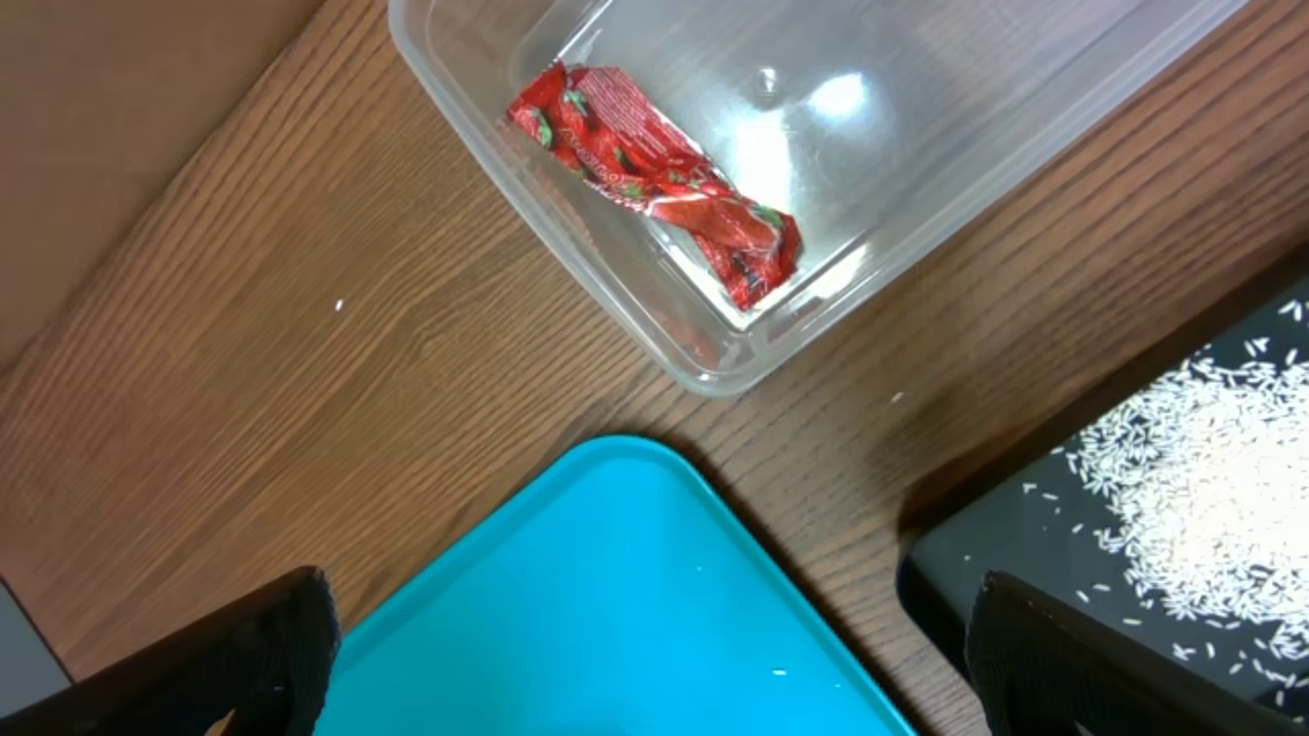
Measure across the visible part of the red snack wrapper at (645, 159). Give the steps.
Real size ≈ 13.4 cm
Edges: (540, 74), (789, 277)
Size in the image = √((789 - 540)² + (277 - 74)²) = 321 px
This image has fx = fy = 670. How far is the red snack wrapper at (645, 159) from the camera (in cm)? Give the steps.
Depth = focal length · real size / size in the image = 670 · 13.4 / 321 = 28.0 cm
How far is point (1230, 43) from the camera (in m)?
0.26
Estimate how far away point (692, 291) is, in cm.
32.0
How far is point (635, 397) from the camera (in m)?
0.34
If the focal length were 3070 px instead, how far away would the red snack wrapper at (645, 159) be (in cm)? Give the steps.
Depth = focal length · real size / size in the image = 3070 · 13.4 / 321 = 128.2 cm
